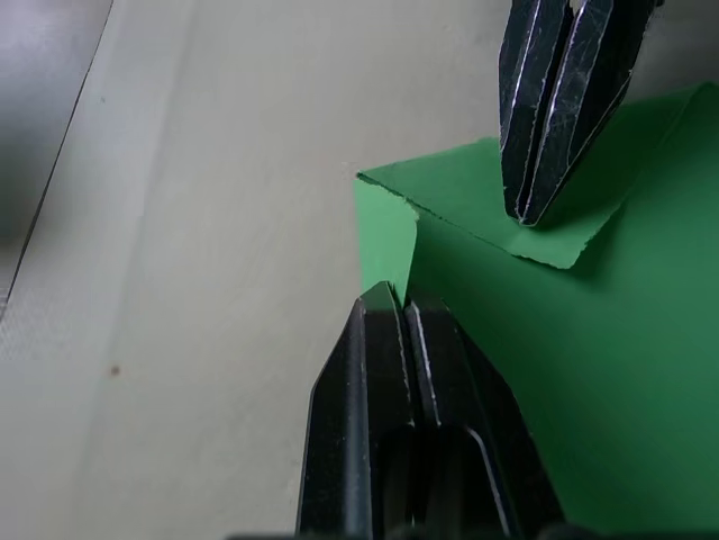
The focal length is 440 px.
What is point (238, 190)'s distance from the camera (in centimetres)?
15.9

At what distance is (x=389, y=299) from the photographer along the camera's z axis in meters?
0.083

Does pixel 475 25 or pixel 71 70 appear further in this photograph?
pixel 71 70

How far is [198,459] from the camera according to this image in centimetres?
12.2

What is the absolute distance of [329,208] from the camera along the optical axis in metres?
0.143

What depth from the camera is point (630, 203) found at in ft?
0.356

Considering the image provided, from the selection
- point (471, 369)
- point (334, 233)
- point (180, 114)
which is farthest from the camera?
point (180, 114)

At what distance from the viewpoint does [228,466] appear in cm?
11.8

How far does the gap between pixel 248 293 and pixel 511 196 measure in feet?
0.272

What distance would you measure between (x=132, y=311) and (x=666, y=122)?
171mm

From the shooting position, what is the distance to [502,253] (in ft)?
0.358

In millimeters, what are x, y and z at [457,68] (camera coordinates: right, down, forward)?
(33, -68, 149)

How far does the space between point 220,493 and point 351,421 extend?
76mm

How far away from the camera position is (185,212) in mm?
163

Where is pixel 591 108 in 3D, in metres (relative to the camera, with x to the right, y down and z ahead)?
(0.054, -0.038, 0.103)

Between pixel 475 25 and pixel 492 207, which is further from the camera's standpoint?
pixel 475 25

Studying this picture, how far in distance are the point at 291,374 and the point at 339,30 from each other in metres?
0.134

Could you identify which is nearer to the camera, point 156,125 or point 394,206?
point 394,206

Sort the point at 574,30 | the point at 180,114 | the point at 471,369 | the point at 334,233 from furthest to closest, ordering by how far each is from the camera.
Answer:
the point at 180,114
the point at 334,233
the point at 574,30
the point at 471,369

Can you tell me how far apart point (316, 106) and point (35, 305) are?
5.19 inches

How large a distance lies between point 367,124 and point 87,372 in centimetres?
12.7

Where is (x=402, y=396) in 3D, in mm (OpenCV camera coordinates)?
(6, 18, 62)

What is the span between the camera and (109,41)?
215 mm
